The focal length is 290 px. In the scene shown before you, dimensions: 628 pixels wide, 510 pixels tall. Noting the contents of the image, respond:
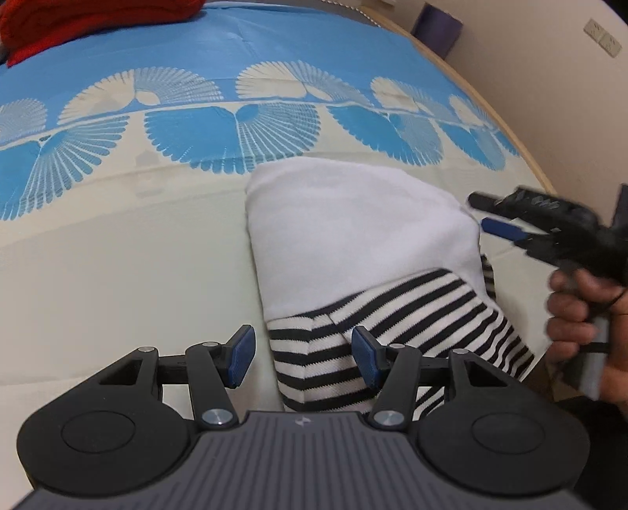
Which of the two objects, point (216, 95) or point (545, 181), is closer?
point (216, 95)

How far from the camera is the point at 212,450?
0.049 meters

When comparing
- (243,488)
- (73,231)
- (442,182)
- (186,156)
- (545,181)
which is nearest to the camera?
(243,488)

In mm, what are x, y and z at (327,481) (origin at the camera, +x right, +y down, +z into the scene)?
(3, 40, 42)

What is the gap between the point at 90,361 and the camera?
0.633 feet

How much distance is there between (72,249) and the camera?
226 mm

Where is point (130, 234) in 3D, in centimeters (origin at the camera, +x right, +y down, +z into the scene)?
(-18.0, -2.9, 25.7)

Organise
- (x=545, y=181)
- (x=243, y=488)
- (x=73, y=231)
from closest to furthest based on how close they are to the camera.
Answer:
(x=243, y=488)
(x=73, y=231)
(x=545, y=181)

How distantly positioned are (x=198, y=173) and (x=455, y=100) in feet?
2.660

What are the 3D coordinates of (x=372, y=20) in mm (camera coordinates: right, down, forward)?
(293, -1102, 967)

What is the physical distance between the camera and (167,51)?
1.399ft

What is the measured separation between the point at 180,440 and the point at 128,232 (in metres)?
0.269

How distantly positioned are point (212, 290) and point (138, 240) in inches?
3.71

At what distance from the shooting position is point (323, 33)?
2.191 ft

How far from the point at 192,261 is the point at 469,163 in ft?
1.908

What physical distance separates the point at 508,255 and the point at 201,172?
511mm

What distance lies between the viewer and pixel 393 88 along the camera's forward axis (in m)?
0.598

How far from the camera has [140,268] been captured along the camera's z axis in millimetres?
246

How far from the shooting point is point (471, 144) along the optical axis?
60.3cm

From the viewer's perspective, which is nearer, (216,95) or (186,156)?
(186,156)

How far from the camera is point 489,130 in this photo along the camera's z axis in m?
0.698

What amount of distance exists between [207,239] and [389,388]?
0.250 m

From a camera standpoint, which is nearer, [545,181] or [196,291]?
[196,291]
